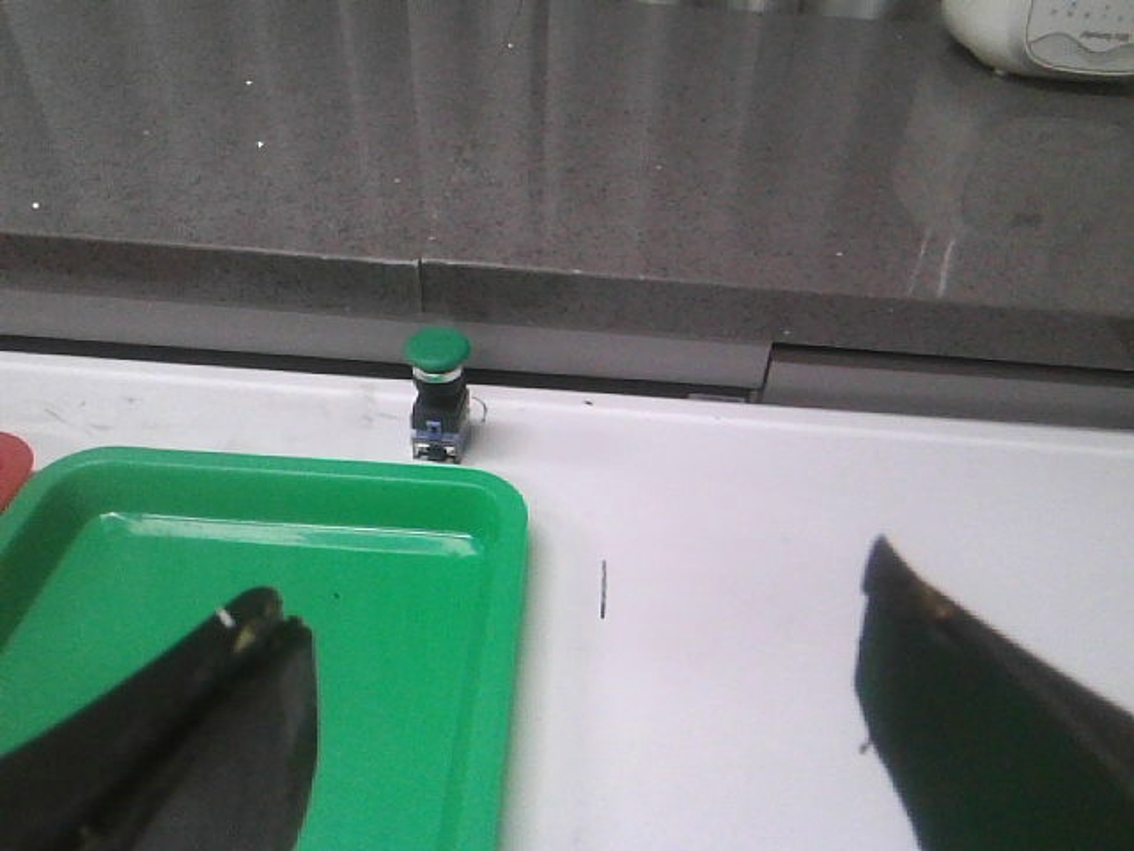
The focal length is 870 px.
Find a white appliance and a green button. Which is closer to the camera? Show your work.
White appliance: pixel (1076, 39), depth ≈ 80.4 cm
Green button: pixel (434, 350), depth ≈ 49.3 cm
Compare the depths: 49.3 < 80.4
Closer: green button
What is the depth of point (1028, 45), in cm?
81.3
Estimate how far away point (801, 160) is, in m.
0.683
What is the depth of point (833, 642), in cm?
44.0
